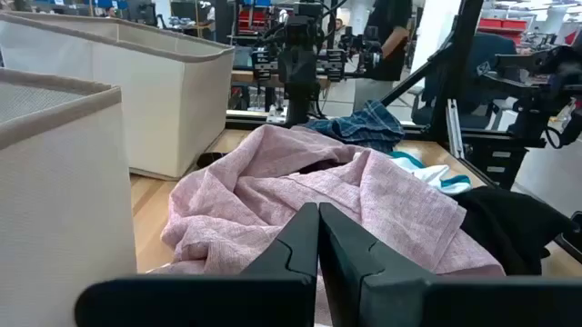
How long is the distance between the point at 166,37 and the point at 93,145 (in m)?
0.603

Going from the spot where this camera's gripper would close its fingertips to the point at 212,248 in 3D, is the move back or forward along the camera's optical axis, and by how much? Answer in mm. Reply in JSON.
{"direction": "forward", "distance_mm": 99}

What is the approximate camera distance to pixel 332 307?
83 millimetres

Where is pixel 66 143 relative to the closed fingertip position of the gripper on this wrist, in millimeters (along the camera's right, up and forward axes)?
(-132, 32, 47)

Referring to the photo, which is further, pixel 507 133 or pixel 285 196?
pixel 507 133

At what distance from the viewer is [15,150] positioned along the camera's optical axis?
0.416 ft

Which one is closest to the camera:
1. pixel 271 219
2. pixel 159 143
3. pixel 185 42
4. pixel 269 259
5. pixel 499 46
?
pixel 269 259

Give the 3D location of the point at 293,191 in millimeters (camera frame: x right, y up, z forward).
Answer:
(0, -27, 322)

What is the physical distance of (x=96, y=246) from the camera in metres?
0.200

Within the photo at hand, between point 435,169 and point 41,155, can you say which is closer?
point 41,155

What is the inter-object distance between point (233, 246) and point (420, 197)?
185 millimetres

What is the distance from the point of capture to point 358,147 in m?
0.450

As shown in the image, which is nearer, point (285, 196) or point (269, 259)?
point (269, 259)

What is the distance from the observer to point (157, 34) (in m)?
0.679

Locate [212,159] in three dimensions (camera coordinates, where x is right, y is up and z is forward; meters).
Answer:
(-0.153, 0.013, 0.557)

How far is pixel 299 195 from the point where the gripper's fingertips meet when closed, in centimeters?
20.5

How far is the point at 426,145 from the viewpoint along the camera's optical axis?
73.7 centimetres

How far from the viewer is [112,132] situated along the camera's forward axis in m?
0.198

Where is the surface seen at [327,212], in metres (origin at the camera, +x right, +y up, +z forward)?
(0.011, -0.015, 0.095)

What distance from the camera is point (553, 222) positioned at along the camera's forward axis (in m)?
0.329

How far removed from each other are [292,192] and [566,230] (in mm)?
320

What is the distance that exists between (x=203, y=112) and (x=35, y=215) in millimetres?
409

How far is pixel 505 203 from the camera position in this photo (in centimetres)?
33.9

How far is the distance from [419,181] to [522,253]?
14.2cm

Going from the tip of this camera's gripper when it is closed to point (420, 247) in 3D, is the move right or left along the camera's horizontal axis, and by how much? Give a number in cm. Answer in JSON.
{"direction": "right", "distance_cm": 9.8}

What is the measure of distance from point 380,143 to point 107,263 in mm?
506

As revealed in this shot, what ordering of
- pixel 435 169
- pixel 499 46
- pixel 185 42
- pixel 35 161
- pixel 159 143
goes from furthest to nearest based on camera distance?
1. pixel 499 46
2. pixel 185 42
3. pixel 159 143
4. pixel 435 169
5. pixel 35 161
